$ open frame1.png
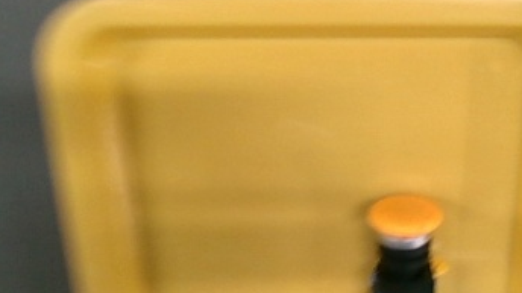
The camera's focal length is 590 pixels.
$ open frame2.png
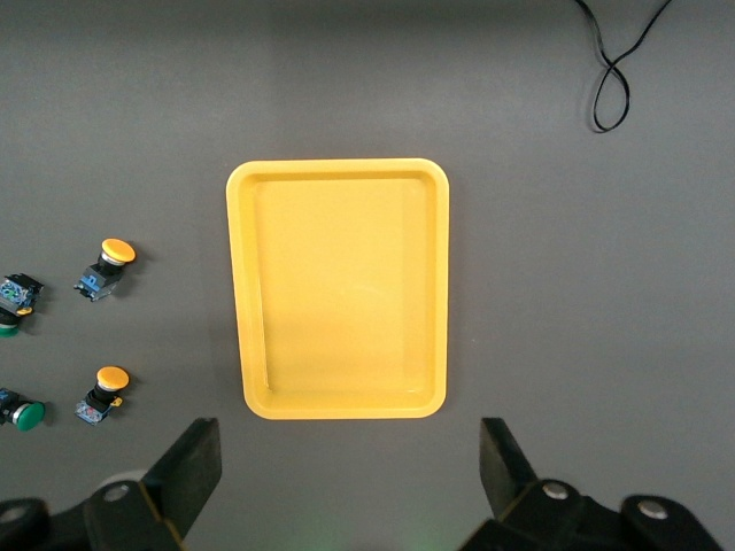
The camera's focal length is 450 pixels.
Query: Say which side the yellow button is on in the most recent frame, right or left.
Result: left
